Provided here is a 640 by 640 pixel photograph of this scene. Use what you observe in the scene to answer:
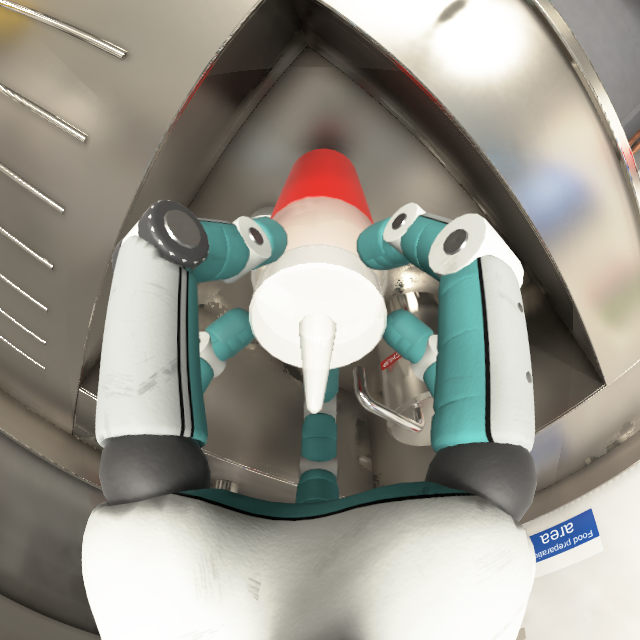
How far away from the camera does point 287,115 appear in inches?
13.16

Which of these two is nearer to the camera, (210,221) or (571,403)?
(210,221)

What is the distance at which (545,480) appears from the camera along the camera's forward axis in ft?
1.620

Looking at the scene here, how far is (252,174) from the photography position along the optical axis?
384 mm

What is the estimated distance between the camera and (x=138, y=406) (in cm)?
4.1

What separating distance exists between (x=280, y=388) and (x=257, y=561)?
51.8 cm

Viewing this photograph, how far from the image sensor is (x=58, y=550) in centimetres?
27.4

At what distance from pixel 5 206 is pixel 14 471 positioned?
41.2 centimetres

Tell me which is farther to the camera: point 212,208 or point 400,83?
point 212,208

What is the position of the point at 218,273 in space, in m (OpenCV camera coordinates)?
(-0.027, -0.012, 0.083)

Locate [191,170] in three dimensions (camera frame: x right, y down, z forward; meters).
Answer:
(-0.123, -0.143, 0.270)

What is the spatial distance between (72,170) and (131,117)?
2.32 inches

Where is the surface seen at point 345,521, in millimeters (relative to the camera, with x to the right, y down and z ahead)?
(3, 24, 34)

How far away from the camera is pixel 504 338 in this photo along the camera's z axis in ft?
0.159

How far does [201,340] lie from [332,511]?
0.112 metres

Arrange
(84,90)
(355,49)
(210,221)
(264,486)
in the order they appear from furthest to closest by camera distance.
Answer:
1. (264,486)
2. (355,49)
3. (84,90)
4. (210,221)

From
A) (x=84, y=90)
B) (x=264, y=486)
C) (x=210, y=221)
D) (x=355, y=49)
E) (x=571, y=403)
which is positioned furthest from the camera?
(x=264, y=486)

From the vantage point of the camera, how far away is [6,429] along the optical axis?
1.001 ft

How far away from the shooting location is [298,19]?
168mm

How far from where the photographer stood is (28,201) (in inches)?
6.23

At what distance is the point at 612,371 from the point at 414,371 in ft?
1.114

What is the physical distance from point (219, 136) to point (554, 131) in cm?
28.8

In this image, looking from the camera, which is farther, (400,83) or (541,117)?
(400,83)
